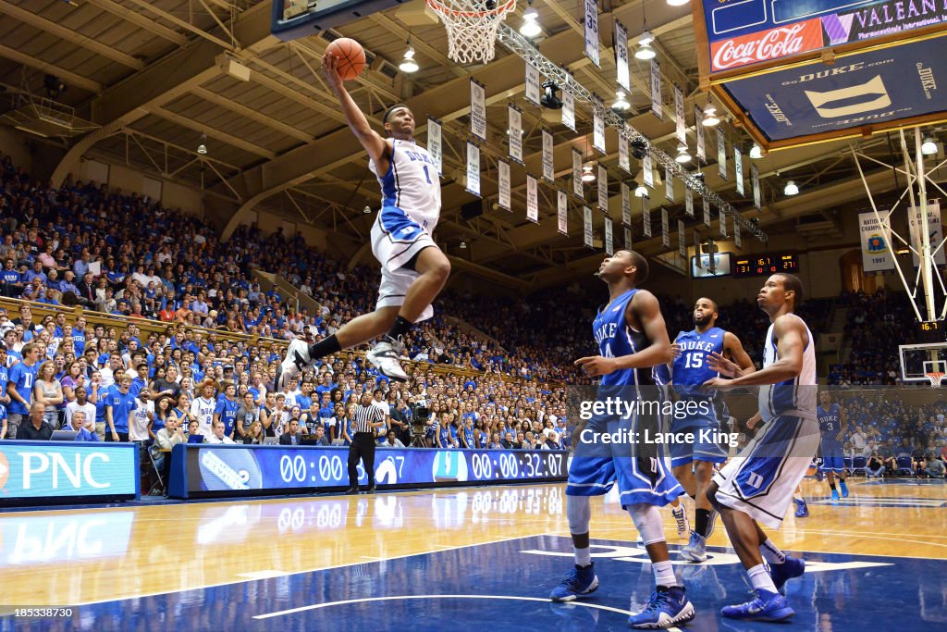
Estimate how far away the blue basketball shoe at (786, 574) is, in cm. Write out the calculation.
Edges: (771, 579), (804, 562)
Physical size across the line of sight ≈ 21.4 cm
Size in the image = √((804 − 771)² + (579 − 562)²) = 37 px
Focal length ≈ 770 px
Distance from the camera = focal length × physical size / size in the image = 770 × 21.4 / 37 = 445.4 cm
